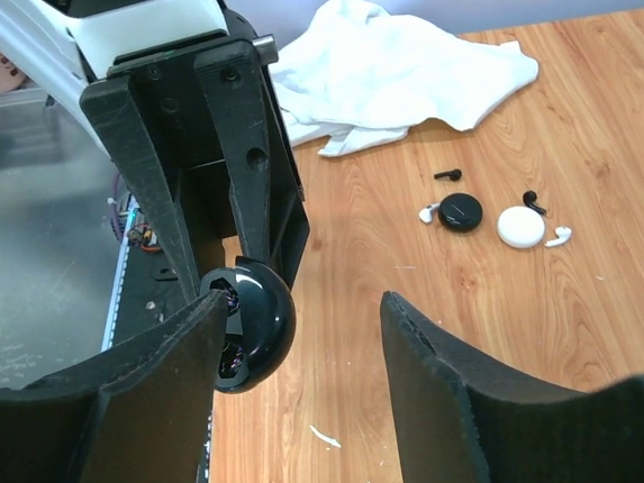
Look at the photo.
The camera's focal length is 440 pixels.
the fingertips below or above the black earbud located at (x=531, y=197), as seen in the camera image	below
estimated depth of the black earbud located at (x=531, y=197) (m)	0.498
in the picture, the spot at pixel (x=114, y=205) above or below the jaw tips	above
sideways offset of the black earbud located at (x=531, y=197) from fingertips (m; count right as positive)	0.246
